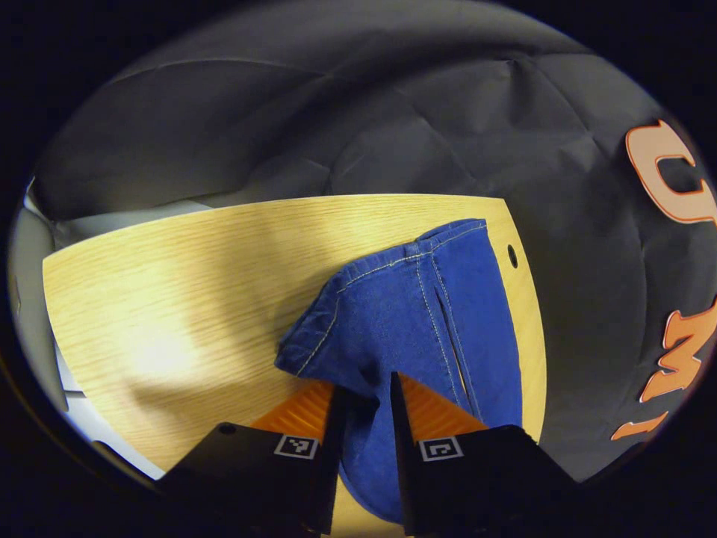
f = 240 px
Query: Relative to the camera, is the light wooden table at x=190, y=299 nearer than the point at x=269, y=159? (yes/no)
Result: yes
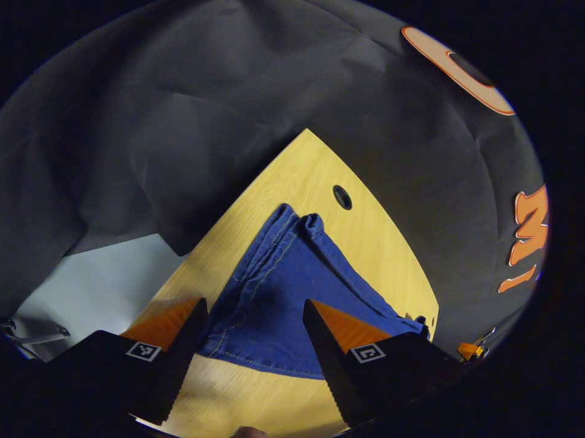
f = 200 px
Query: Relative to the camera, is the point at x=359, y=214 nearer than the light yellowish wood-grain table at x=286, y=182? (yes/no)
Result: no
